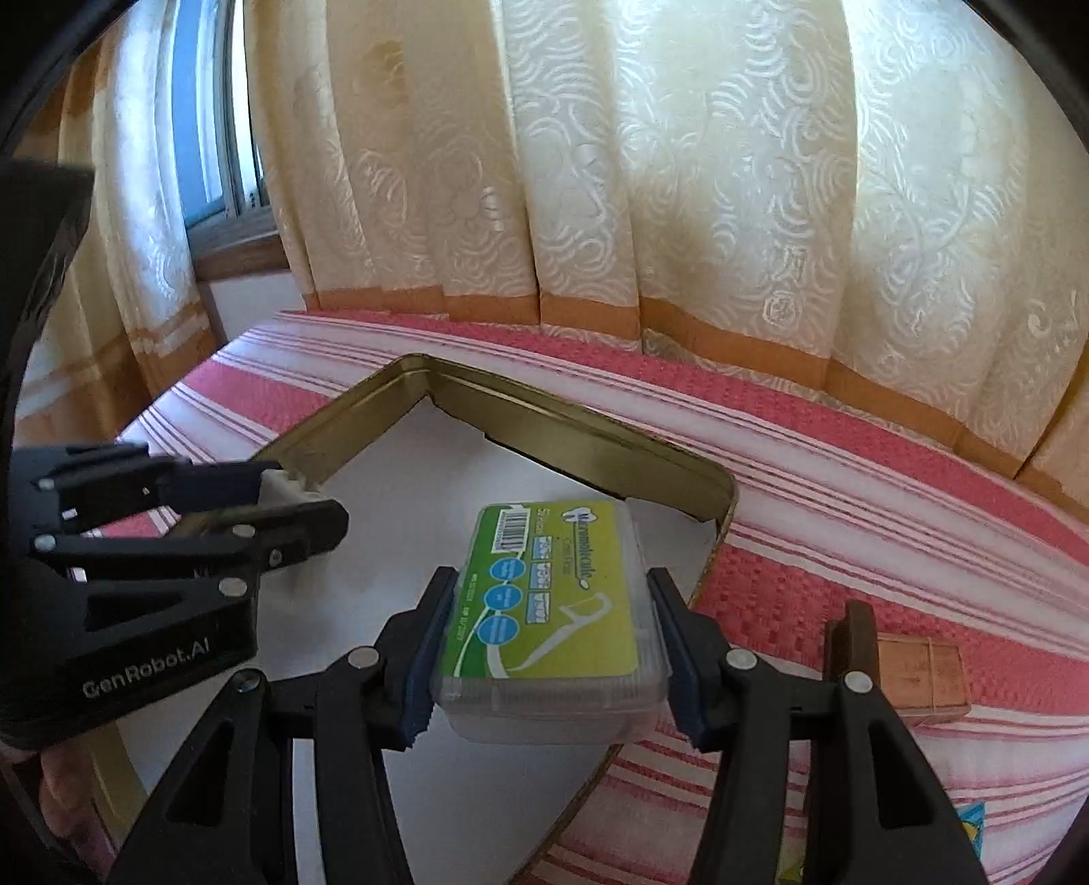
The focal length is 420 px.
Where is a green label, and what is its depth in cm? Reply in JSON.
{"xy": [542, 606], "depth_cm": 9.6}
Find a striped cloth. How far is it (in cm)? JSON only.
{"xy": [849, 508], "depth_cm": 20.7}
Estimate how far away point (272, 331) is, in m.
0.412
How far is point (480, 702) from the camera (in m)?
0.079
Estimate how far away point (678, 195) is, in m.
0.246
